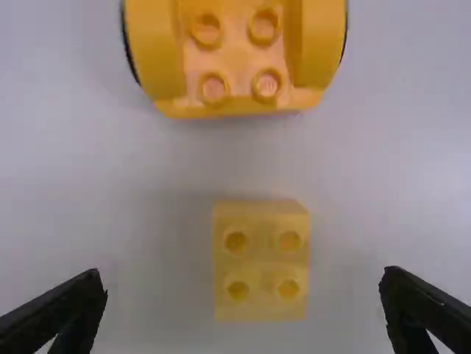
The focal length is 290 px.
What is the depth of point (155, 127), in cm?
10.4
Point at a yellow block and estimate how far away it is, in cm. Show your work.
Location: (261, 261)
Endpoints: (213, 260), (308, 260)
Size in pixels = 308 − 213 = 95 px
Actual size ≈ 3.1 cm
Depth = focal length × actual size ÷ size in pixels = 290 × 3.1 ÷ 95 = 9.5 cm
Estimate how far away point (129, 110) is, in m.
0.10
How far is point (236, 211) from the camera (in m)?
0.10
